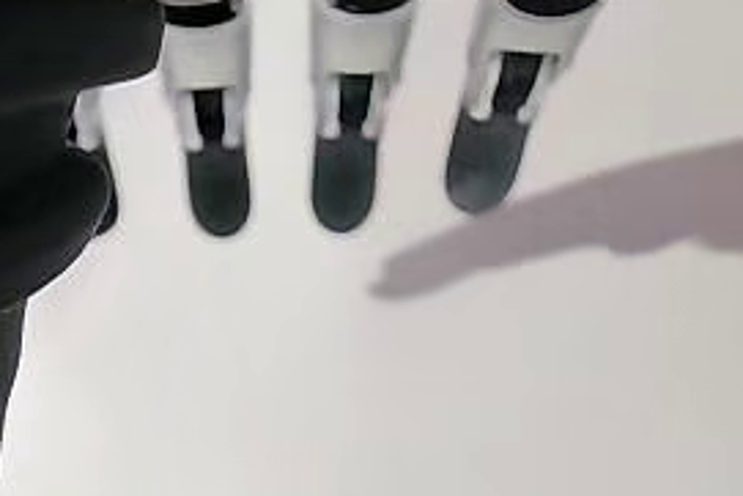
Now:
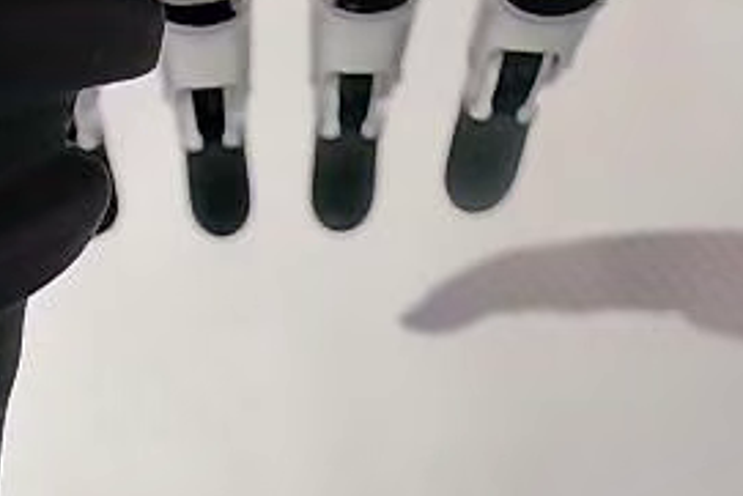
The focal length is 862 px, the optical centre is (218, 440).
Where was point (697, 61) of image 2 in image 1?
out of view
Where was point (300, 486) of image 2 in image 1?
out of view
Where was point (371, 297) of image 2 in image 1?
out of view
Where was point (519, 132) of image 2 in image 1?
on the gripper
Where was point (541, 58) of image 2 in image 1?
on the gripper
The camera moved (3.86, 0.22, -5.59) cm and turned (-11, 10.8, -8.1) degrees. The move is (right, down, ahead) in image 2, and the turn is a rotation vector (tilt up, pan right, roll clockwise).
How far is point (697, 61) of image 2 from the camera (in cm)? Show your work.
In image 1: out of view, so can't triangulate
Depth ≈ 27.2 cm
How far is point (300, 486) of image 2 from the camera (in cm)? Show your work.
In image 1: out of view, so can't triangulate
Depth ≈ 26.0 cm
